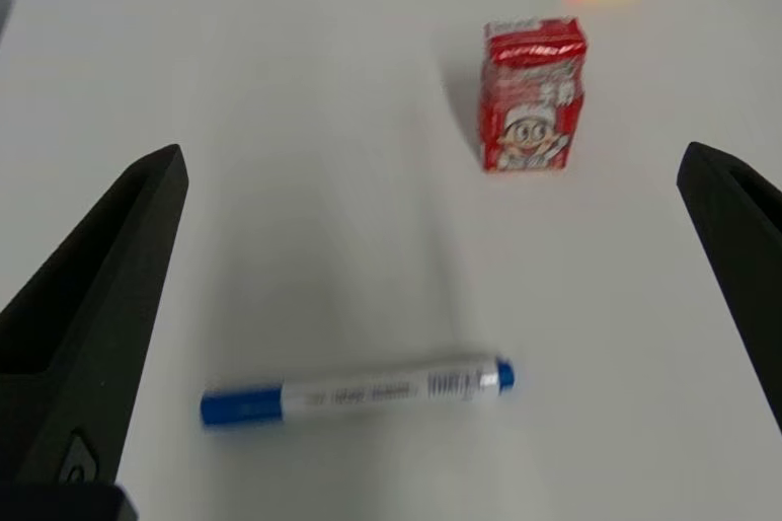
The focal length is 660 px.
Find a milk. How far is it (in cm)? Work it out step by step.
Pixel: (531, 94)
Opposite edges: (480, 93), (582, 98)
Apparent size = √((582 − 480)² + (98 − 93)²) = 102 px
Physical size ≈ 5.3 cm
Distance from the camera = focal length × physical size / apparent size = 660 × 5.3 / 102 = 34.3 cm
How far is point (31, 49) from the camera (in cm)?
48.7
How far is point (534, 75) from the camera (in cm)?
32.8
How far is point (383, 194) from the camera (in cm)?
38.1
